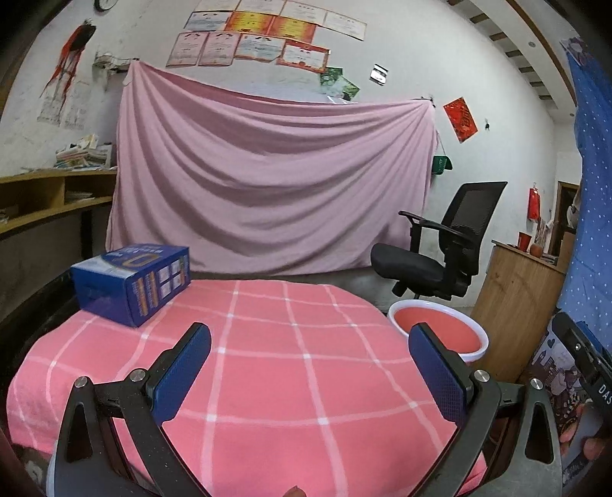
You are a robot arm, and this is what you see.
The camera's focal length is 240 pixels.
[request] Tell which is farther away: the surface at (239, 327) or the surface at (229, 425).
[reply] The surface at (239, 327).
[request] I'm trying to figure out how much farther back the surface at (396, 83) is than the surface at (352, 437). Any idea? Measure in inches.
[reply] 37.2 in.
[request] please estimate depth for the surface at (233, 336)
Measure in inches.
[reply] 11.4 in.
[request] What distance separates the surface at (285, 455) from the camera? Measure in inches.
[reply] 5.5 in.
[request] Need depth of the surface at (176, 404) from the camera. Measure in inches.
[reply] 2.6 in.
